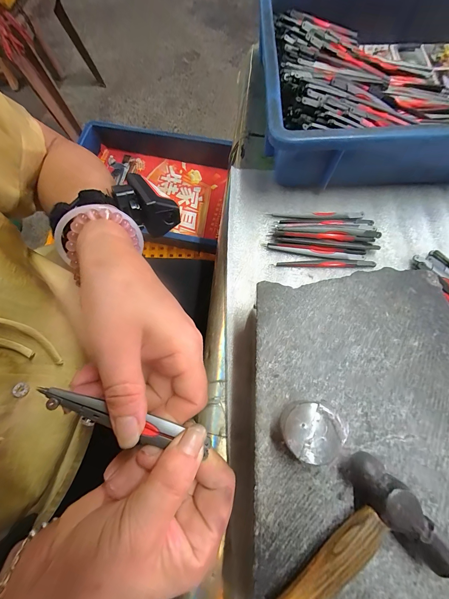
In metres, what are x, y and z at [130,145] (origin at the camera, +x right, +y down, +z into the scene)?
(-0.273, -0.449, 0.734)

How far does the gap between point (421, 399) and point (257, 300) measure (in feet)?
0.435

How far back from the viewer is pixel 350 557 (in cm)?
13.6

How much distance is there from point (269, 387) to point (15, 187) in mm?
278

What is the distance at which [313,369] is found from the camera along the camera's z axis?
7.24 inches

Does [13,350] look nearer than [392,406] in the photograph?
No

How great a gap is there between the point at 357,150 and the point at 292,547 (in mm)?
322

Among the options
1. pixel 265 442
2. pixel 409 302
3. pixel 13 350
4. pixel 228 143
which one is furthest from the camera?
pixel 228 143

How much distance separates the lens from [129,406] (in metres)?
0.140

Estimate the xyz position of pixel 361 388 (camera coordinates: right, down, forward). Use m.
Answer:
(0.097, 0.063, 0.178)

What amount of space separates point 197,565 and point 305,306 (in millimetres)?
170

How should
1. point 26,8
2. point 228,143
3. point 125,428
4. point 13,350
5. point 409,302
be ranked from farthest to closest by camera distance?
1. point 26,8
2. point 228,143
3. point 13,350
4. point 409,302
5. point 125,428

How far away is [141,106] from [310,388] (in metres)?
1.395

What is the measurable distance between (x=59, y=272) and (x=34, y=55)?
98.3 cm

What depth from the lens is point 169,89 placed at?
116.4 cm

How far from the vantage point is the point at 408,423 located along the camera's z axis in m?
0.170

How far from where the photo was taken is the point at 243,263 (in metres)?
0.274

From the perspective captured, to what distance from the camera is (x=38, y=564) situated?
0.136 metres

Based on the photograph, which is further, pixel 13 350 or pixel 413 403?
pixel 13 350

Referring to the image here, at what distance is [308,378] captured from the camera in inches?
7.17

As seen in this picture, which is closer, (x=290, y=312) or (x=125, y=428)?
(x=125, y=428)

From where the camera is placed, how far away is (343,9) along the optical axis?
0.394 m

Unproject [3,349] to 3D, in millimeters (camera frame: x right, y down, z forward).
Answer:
(-187, 42, 213)
